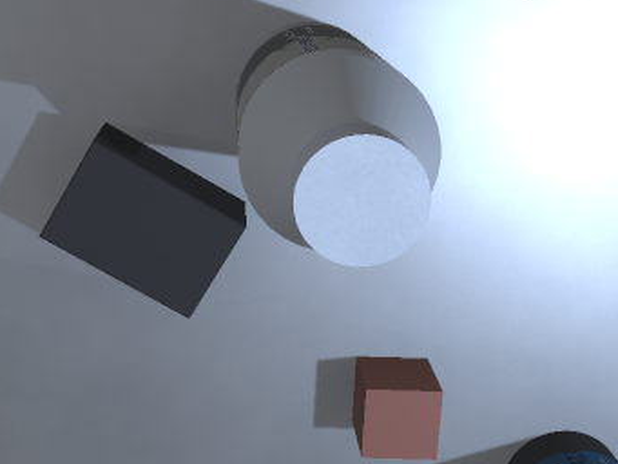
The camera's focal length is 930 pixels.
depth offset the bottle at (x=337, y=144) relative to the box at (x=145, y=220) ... -11.6 centimeters
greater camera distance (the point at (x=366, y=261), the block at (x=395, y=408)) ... the block at (x=395, y=408)
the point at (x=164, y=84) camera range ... 33.6 centimeters
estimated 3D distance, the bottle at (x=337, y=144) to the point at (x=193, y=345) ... 18.7 centimeters
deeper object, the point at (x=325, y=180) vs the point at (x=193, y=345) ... the point at (x=193, y=345)
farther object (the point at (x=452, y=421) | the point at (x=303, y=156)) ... the point at (x=452, y=421)
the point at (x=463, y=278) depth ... 36.8 centimeters
